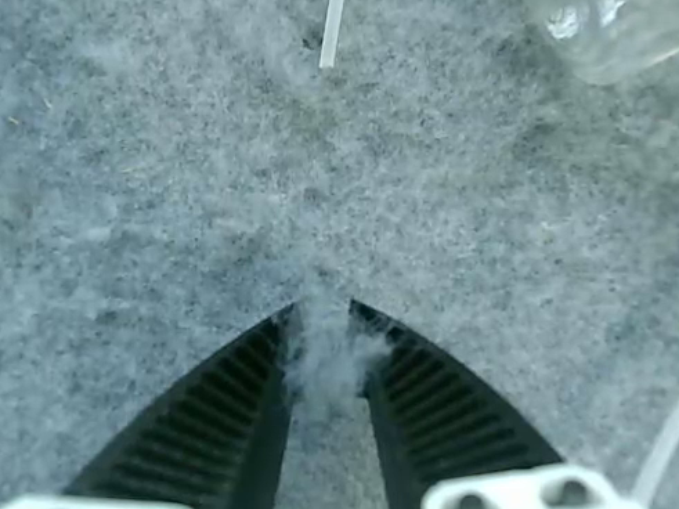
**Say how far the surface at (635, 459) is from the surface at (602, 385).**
1.5 centimeters

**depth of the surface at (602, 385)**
12.5 centimeters

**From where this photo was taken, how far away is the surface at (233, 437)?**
9.6 centimeters

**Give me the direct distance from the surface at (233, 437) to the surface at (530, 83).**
8.9 centimeters

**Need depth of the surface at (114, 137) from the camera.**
14.2 centimeters

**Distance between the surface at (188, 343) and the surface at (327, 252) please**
3.7 centimeters

